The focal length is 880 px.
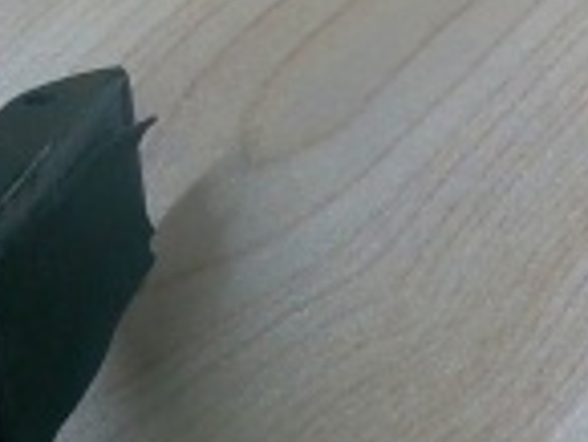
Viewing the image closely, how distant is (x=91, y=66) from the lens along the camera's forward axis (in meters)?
0.117

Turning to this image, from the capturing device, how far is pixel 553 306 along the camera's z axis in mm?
99

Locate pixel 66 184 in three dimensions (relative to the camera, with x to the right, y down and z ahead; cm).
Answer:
(-1.9, -0.3, 7.8)

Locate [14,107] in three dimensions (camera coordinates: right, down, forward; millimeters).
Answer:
(-26, -11, 86)

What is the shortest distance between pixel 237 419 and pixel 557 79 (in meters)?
0.057

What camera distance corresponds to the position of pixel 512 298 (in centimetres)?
10.0

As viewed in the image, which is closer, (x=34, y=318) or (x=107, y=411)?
(x=34, y=318)

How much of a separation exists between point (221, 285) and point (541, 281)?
0.122 ft

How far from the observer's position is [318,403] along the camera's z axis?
0.327ft

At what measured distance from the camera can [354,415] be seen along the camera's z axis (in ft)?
0.323

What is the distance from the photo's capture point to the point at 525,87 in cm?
10.9

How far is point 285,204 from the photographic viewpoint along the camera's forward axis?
0.352ft

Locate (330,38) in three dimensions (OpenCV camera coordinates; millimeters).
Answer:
(5, -24, 114)

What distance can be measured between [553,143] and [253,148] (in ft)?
0.122

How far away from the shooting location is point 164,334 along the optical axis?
0.342 ft

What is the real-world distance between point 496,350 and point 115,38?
0.207ft

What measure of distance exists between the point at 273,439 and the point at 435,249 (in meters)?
0.028

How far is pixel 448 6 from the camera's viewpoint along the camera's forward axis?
0.114m

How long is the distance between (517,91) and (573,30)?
12 millimetres
